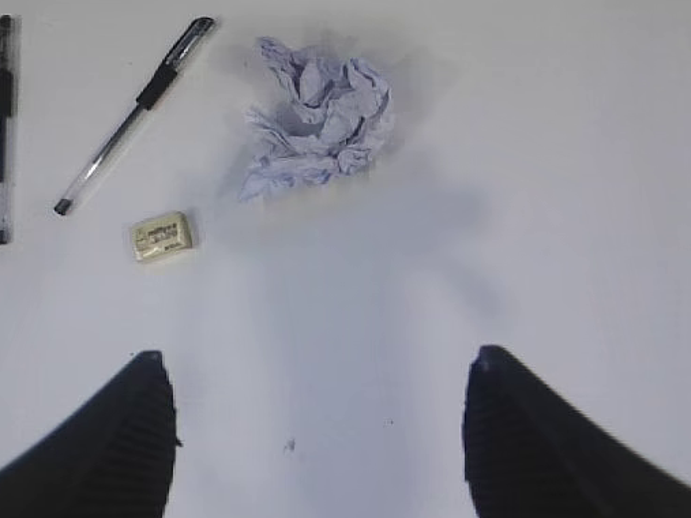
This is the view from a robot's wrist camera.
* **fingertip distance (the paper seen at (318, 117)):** 26 cm
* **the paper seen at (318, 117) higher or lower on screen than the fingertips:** higher
